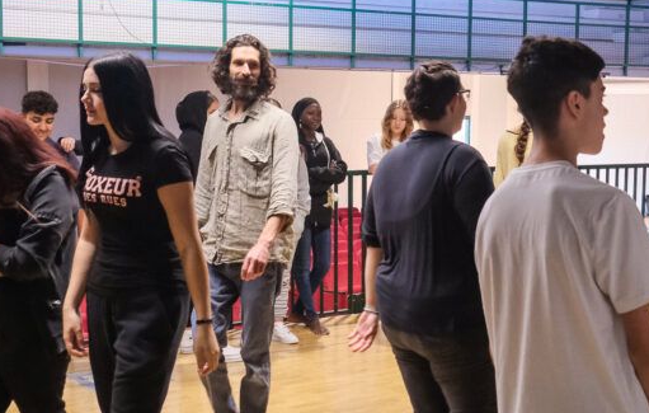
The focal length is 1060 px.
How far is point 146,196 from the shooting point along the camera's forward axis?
11.4 ft

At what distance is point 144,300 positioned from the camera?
11.4 feet

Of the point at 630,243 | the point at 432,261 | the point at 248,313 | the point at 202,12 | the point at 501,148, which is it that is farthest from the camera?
the point at 202,12

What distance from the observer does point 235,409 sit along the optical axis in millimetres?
5083

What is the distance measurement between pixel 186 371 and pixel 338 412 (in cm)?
130

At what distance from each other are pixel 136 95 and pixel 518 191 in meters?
1.65

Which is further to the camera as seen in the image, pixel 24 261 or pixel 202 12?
pixel 202 12

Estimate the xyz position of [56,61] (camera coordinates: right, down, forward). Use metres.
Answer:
(-4.43, -2.41, 18.54)

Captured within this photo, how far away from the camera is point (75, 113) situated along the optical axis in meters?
19.6

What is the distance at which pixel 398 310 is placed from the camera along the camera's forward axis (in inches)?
133

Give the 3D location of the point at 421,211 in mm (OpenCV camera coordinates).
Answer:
(305, 16, 3358)

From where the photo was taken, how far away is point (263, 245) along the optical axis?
4.60 m

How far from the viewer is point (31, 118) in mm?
6739

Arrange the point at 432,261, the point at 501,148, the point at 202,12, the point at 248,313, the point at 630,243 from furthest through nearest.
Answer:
the point at 202,12 > the point at 501,148 > the point at 248,313 > the point at 432,261 > the point at 630,243

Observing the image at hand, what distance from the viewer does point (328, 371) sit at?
22.2 feet

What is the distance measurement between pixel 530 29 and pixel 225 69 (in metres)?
17.5

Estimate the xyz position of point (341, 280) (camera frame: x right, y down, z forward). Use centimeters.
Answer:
(18, 78, 1131)

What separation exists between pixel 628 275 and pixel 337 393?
4.26 metres

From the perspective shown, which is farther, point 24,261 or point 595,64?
point 24,261

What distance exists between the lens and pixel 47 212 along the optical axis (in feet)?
12.3

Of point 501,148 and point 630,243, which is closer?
point 630,243

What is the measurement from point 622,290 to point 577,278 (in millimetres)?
97

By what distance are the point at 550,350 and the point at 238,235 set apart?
301 centimetres
